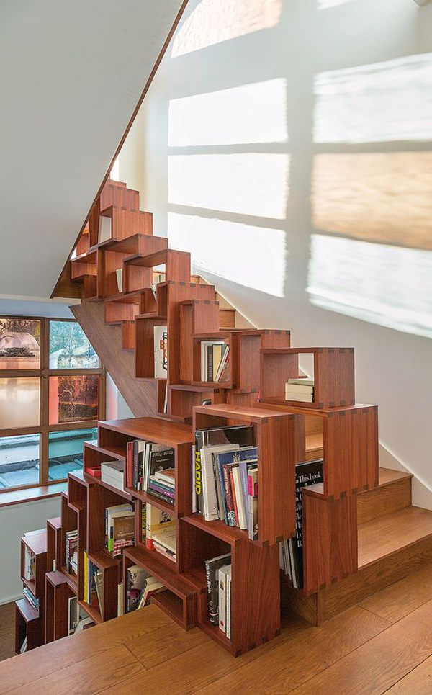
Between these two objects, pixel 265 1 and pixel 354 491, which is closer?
pixel 354 491

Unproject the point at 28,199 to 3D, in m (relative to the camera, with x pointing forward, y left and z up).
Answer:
(2.33, 0.93, 0.73)

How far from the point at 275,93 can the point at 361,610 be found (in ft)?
9.59

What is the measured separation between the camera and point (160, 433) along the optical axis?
2.01 meters

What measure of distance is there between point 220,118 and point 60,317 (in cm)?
235

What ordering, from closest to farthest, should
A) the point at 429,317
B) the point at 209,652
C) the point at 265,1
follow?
the point at 209,652 → the point at 429,317 → the point at 265,1

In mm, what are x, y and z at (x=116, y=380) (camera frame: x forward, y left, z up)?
(2850, 600, -199)

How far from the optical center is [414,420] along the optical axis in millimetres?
2361

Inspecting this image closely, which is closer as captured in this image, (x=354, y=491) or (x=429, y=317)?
(x=354, y=491)

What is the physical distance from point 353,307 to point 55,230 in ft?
5.55

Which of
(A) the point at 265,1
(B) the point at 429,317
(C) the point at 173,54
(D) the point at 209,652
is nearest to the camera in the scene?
(D) the point at 209,652

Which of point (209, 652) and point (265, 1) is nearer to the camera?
point (209, 652)

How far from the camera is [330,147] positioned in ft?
8.98

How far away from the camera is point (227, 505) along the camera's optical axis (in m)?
1.64

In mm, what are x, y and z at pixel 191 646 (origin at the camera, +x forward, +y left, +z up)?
(1596, 81, -1008)

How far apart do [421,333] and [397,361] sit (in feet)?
0.64

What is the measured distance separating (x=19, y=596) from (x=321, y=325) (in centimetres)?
342

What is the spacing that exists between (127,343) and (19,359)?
2.13 metres

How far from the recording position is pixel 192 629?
1692 mm

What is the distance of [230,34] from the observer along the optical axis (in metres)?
3.39

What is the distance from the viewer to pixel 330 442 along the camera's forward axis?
60.8 inches

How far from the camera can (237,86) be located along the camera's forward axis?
3.34 metres

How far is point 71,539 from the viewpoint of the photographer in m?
2.74
